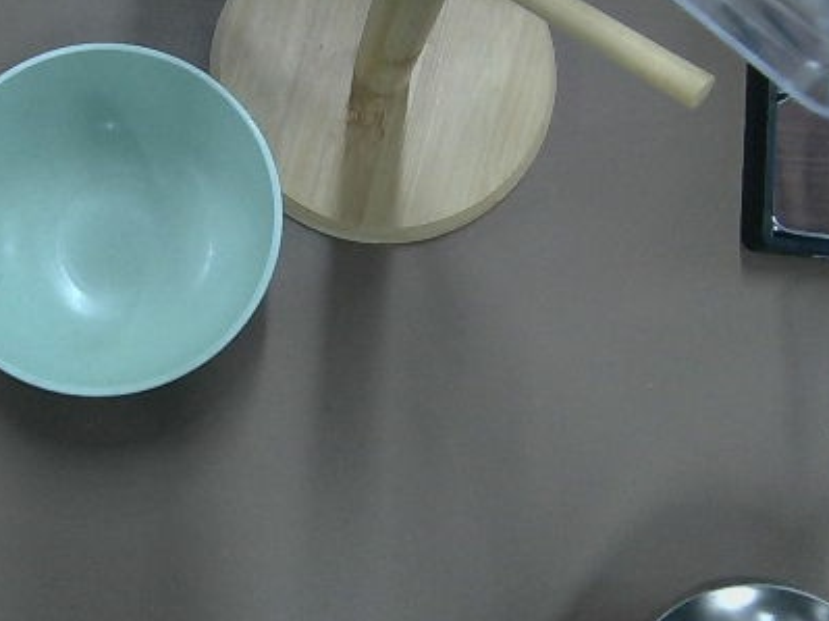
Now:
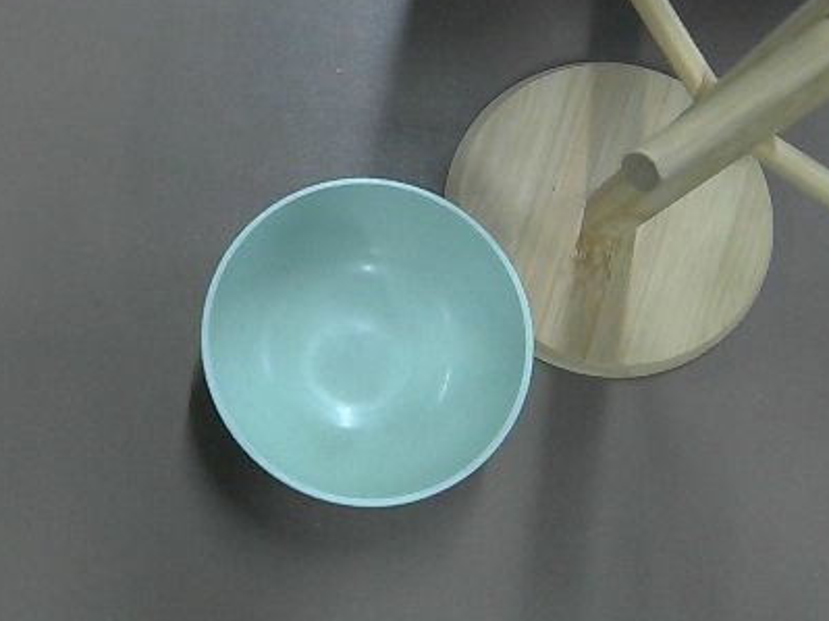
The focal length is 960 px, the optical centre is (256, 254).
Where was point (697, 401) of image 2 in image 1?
[483, 260]
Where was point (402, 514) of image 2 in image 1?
[178, 406]
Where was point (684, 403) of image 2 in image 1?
[470, 264]
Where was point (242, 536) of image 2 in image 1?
[9, 445]
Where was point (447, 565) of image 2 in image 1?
[229, 454]
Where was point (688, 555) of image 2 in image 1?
[479, 420]
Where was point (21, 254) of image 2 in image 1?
out of view
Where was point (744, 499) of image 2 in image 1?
[535, 357]
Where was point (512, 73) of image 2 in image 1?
out of view
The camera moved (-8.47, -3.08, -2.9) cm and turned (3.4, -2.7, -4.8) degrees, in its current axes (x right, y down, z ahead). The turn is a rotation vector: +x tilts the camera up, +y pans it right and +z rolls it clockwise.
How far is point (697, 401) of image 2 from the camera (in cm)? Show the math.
Match in image 1: (483, 260)
Lens distortion: small
With the camera's turn undone = (483, 260) rotated by (-3.4, 2.7, 4.8) degrees = (528, 339)
Disparity in x = 528 - 697 = -169 px
Pixels from centre = 528 - 256 = 272 px
Depth = (focal length · move right - pixels from centre · move ahead) / disparity = (960 · (-8.47) - 272 · (-2.9)) / (-169) = (-8131.2 - (-788.8)) / (-169) = -7342.4 / (-169) = 43.4 cm
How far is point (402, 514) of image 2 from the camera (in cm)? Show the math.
Match in image 1: (178, 406)
Lens distortion: small
With the camera's turn undone = (178, 406) rotated by (-3.4, 2.7, 4.8) degrees = (208, 459)
Disparity in x = 208 - 402 = -194 px
Pixels from centre = 208 - 256 = -48 px
Depth = (focal length · move right - pixels from centre · move ahead) / disparity = (960 · (-8.47) - (-48) · (-2.9)) / (-194) = (-8131.2 - 139.2) / (-194) = -8270.4 / (-194) = 42.6 cm
